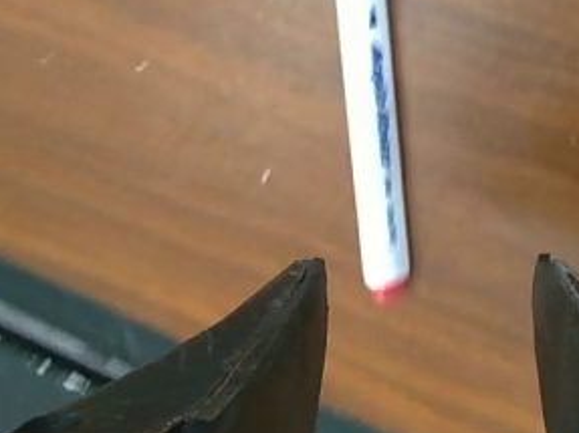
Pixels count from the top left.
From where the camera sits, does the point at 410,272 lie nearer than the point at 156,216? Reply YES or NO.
YES.
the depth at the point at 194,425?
Approximately 7.8 centimetres.
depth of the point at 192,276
Approximately 26.5 centimetres.
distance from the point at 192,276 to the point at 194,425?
Approximately 18.9 centimetres.
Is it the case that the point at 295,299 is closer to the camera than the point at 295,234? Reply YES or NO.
YES.
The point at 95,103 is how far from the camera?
Approximately 25.8 centimetres.
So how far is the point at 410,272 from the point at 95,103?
Approximately 11.1 centimetres.
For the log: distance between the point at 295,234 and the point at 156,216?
Approximately 4.9 centimetres.
